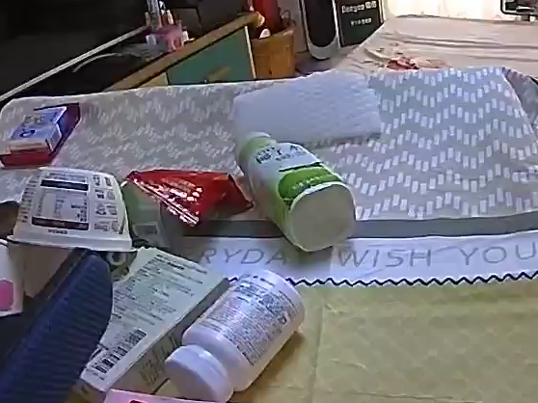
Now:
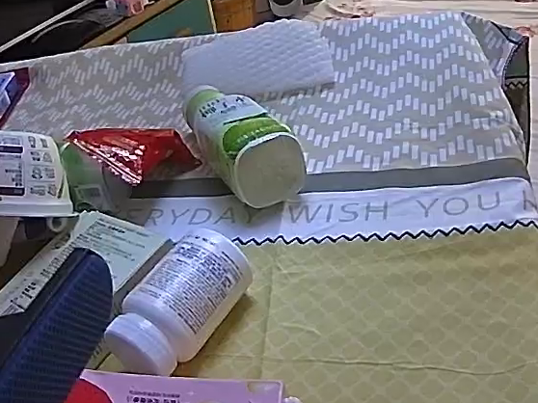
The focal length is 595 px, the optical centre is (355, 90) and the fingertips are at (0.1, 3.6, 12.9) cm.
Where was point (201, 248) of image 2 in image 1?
[259, 287]
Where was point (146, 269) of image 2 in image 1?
[206, 304]
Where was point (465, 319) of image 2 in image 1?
[502, 360]
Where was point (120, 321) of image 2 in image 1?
[181, 351]
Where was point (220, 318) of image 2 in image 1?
[274, 352]
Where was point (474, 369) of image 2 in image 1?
out of view
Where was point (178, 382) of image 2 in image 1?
out of view
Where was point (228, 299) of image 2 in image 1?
[283, 335]
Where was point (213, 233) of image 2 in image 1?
[269, 273]
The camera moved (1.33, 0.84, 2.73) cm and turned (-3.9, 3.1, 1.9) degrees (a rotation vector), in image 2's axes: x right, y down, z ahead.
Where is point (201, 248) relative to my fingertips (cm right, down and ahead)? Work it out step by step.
Match in image 1: (259, 287)
Lens distortion: too large to triangulate
Estimated depth ≈ 30.4 cm
Right of the camera ≈ -8.3 cm
Down from the camera ≈ 8.5 cm
From the fingertips = (right, down, depth) - fingertips = (-8.3, 8.5, 30.4) - (0.1, 3.6, 12.9) = (-8.4, 4.9, 17.5) cm
Is that point where the fingertips would close? no
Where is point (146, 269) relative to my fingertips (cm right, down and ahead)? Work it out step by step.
Match in image 1: (206, 304)
Lens distortion: too large to triangulate
Estimated depth ≈ 32.0 cm
Right of the camera ≈ -12.2 cm
Down from the camera ≈ 10.4 cm
From the fingertips = (right, down, depth) - fingertips = (-12.2, 10.4, 32.0) - (0.1, 3.6, 12.9) = (-12.3, 6.8, 19.1) cm
Is that point where the fingertips would close? no
